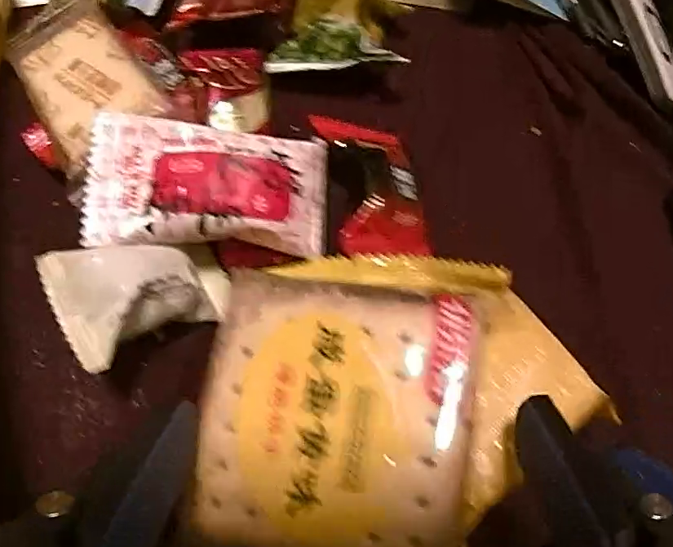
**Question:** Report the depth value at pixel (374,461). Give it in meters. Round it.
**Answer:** It's roughly 0.11 metres from the lens.

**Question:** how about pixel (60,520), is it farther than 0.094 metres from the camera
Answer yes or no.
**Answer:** no

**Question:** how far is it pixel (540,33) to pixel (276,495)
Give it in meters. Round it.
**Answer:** Around 0.25 metres, point to point.

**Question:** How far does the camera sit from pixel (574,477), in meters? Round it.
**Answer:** Estimated at 0.08 metres.

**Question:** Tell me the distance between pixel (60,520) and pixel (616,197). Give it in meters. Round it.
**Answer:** 0.24 metres

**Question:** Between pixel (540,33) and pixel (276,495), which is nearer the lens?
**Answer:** Pixel (276,495), I think.

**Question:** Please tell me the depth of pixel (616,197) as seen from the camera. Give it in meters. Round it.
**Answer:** It's 0.21 metres away.

